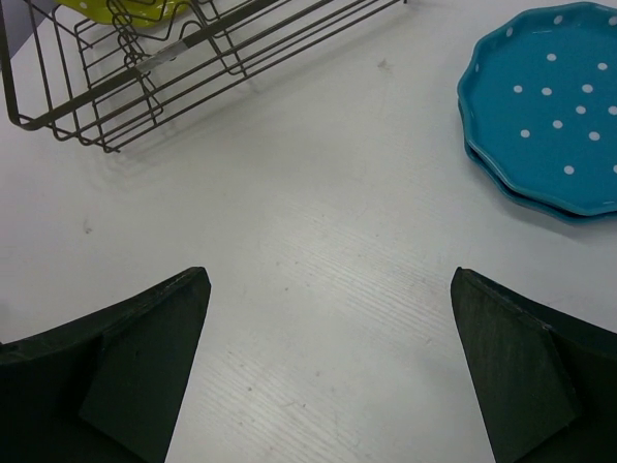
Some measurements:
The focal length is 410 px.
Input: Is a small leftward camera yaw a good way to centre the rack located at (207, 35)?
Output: Yes.
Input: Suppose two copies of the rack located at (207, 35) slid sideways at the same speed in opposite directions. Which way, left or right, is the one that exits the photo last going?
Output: Right.
